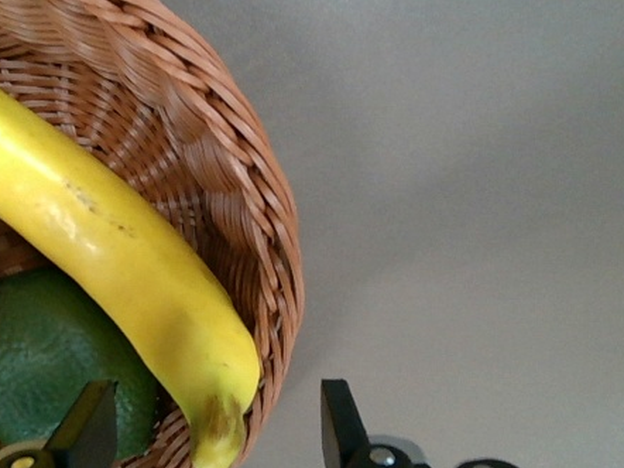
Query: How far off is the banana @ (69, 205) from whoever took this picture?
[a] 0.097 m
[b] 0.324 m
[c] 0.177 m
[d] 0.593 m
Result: [c]
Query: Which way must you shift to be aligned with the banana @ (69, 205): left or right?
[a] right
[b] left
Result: [b]
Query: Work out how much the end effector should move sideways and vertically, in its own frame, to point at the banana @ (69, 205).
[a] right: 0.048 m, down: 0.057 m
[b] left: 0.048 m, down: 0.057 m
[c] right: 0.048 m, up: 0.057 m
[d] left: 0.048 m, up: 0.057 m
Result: [d]
